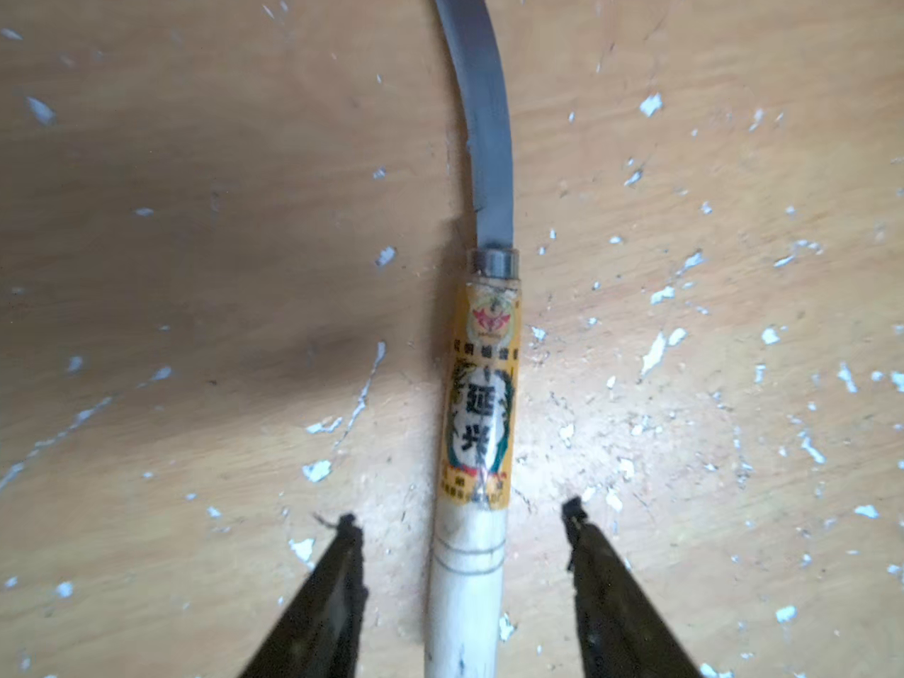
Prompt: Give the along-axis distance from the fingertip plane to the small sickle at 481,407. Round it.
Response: Still 2 inches.

